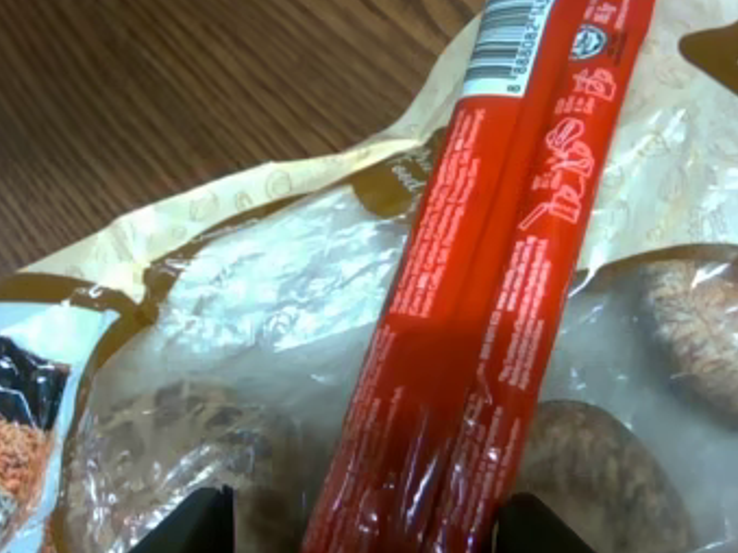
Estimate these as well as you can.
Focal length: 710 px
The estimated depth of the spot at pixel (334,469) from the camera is 4 in.
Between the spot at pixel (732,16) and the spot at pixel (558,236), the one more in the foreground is the spot at pixel (558,236).
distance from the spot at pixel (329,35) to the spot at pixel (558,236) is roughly 4 in
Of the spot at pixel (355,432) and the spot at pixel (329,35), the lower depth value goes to the spot at pixel (355,432).
